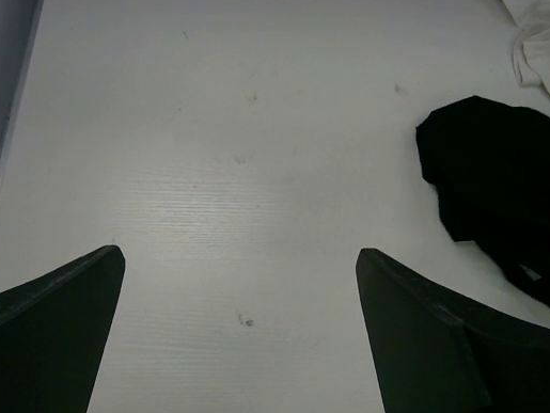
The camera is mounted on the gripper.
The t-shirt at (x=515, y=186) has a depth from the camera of 522 mm.
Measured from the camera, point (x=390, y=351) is 113 mm away.
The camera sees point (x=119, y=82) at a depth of 515 mm.
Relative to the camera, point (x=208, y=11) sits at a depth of 566 mm.
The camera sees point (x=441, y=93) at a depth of 563 mm.
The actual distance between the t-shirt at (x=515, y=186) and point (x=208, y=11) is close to 457 mm.
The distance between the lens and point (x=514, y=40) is 607 mm.
